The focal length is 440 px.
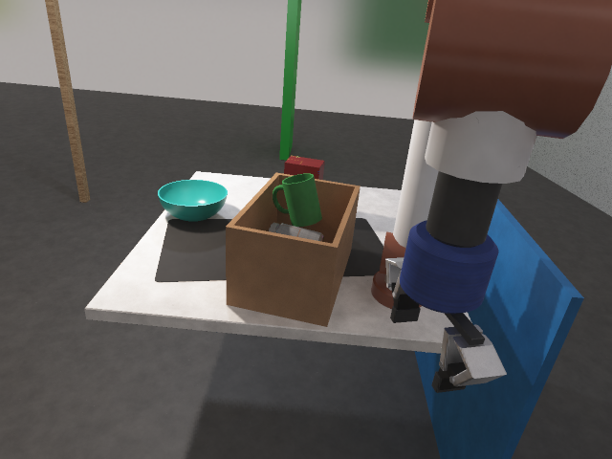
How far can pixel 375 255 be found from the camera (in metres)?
1.06

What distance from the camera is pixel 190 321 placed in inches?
31.76

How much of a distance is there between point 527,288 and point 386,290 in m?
0.28

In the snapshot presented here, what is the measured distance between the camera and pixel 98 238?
225.5 centimetres

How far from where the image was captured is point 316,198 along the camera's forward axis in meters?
0.91

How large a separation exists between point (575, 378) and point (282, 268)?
1.43 metres

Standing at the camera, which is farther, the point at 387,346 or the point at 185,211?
the point at 185,211

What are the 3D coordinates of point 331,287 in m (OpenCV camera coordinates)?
(0.045, 0.102, 0.768)

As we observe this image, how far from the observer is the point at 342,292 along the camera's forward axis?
0.91 meters

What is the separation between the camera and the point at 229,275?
812mm

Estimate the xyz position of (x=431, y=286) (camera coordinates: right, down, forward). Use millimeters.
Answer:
(91, 41, 314)

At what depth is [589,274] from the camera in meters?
2.32

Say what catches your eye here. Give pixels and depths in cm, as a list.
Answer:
- mug (299, 200): 88.9 cm
- bowl (192, 197): 122.2 cm

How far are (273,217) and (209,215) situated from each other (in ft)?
0.62

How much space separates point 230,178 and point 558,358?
144.2 cm

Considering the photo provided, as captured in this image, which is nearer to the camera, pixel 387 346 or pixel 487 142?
pixel 487 142

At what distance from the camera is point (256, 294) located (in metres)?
0.81

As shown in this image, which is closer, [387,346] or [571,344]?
[387,346]
